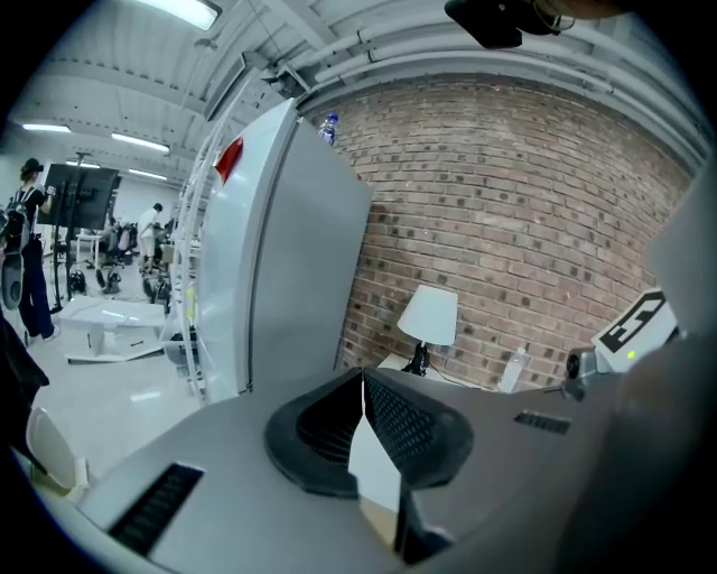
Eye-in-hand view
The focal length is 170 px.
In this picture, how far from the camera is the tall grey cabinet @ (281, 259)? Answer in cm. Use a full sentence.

The range from the camera to the tall grey cabinet @ (281, 259) is 45 centimetres.

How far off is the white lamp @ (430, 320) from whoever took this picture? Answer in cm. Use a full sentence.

The range from the camera to the white lamp @ (430, 320) is 52 centimetres.

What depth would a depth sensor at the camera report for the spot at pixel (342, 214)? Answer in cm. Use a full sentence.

From where the picture was taken, the spot at pixel (342, 214) is about 62 centimetres away.

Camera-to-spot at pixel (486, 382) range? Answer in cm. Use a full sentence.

The spot at pixel (486, 382) is at a depth of 58 centimetres.

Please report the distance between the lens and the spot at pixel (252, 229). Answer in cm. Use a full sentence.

From where the picture was taken, the spot at pixel (252, 229) is about 34 centimetres away.

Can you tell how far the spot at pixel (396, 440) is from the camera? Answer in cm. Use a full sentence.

The spot at pixel (396, 440) appears at a camera distance of 7 centimetres.

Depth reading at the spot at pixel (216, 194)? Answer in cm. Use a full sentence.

The photo places the spot at pixel (216, 194) at a depth of 46 centimetres.

